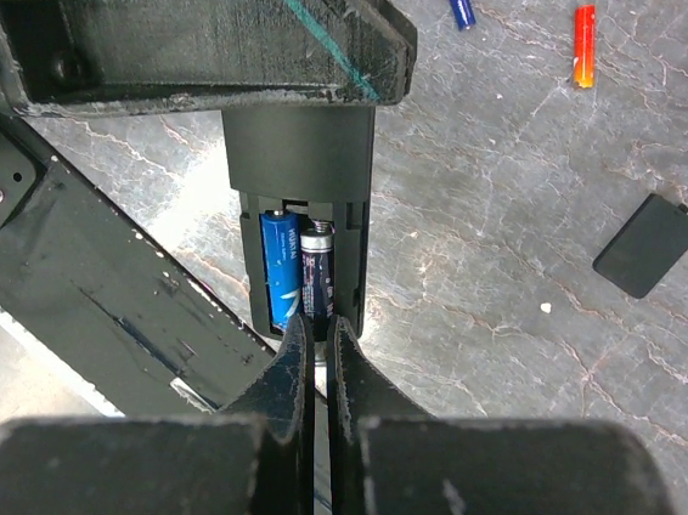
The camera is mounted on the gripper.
Identify the one closer to the camera: the spot at pixel (590, 266) or the spot at pixel (416, 41). the spot at pixel (416, 41)
Roughly how far is the spot at pixel (416, 41) from the spot at pixel (530, 392) in the actual scene? Give it in inches. No need to be exact. approximately 11 inches
The spot at pixel (9, 5) to the spot at pixel (590, 266), how far? Give it in inches. No need to be exact. approximately 12 inches
